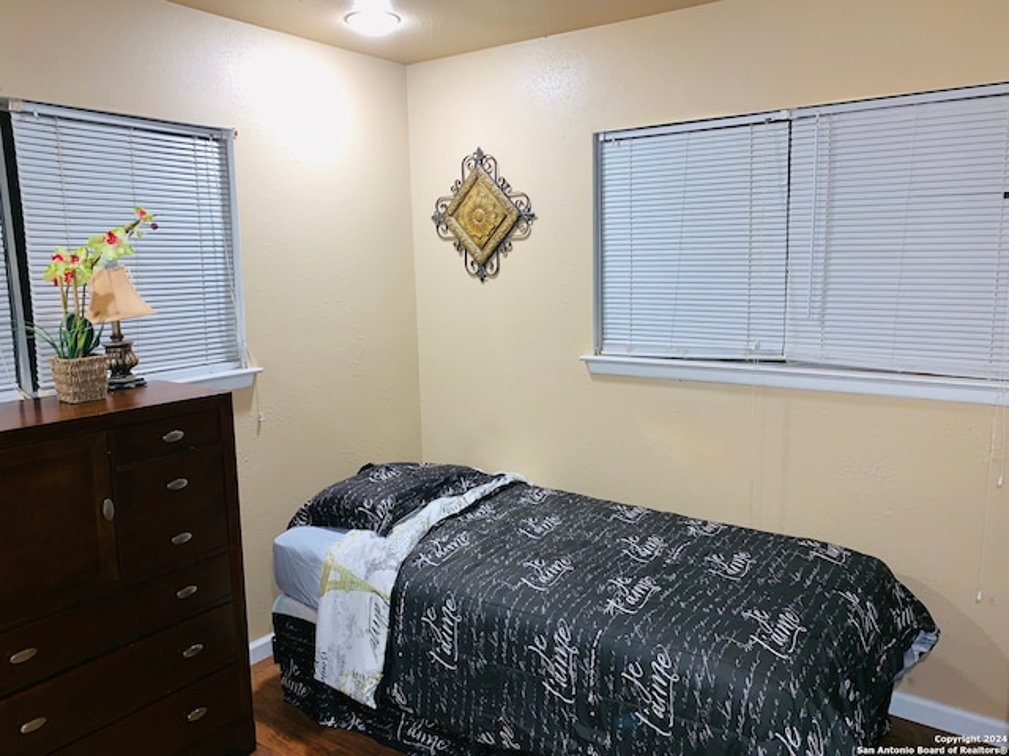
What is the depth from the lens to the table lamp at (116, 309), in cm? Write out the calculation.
Opposite edges: (107, 264), (143, 385)
Actual size parallel to the image plane ≈ 37.8 cm
Apparent size = √((143 − 107)² + (385 − 264)²) = 126 px
Focal length ≈ 770 px
Depth = focal length × actual size / apparent size = 770 × 37.8 / 126 = 231.0 cm
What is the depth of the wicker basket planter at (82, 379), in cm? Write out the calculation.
Opposite edges: (52, 377), (108, 377)
Actual size parallel to the image plane ≈ 15.9 cm
Apparent size = 108 − 52 = 56 px
Depth = focal length × actual size / apparent size = 770 × 15.9 / 56 = 218.6 cm
